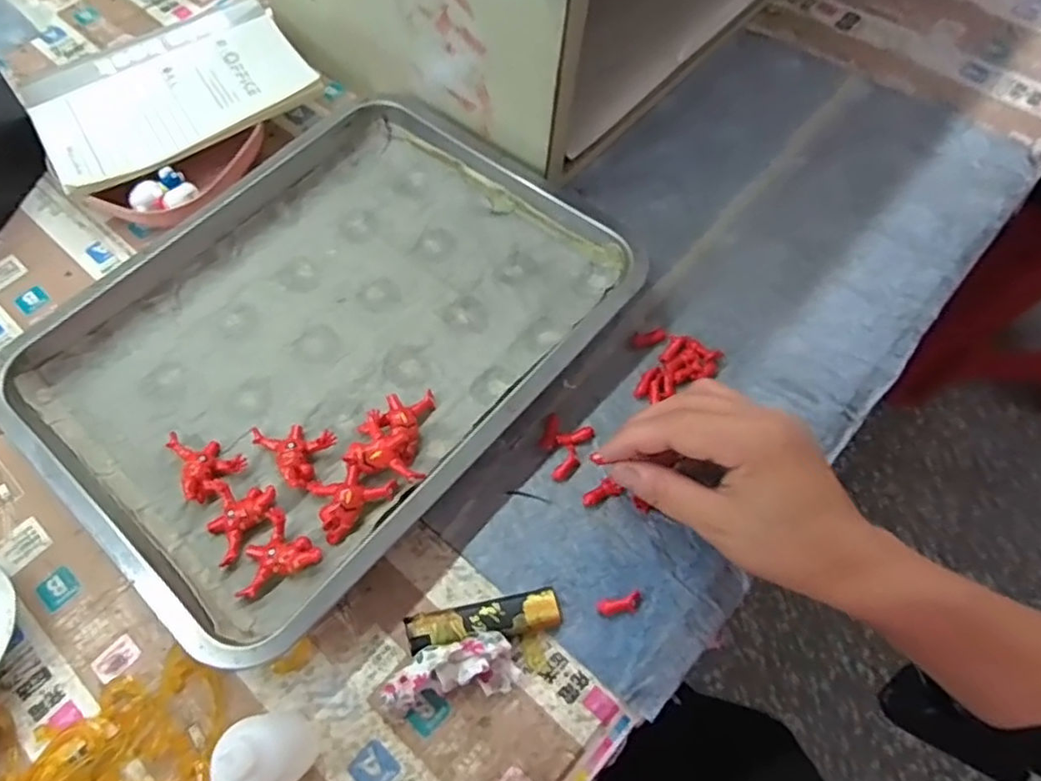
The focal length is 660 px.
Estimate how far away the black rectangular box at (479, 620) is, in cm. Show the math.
Endpoints: (407, 638), (561, 607)
True size ≈ 8.1 cm
Size in the image = √((561 - 407)² + (638 - 607)²) = 157 px
Distance from the camera = focal length × true size / size in the image = 660 × 8.1 / 157 = 34.1 cm
